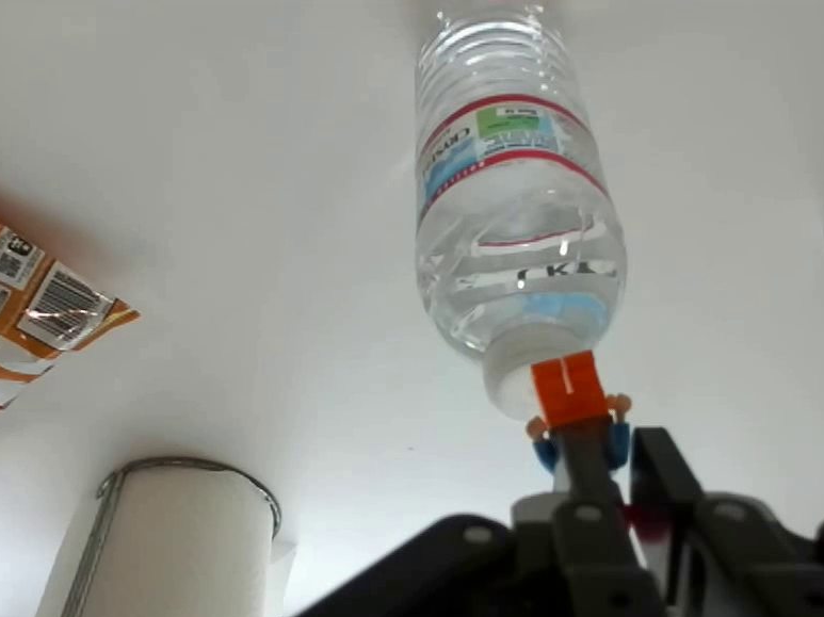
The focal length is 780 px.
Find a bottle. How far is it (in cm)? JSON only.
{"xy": [520, 259], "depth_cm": 21.0}
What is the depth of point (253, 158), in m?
0.369
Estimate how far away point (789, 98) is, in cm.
35.4
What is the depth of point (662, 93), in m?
0.352
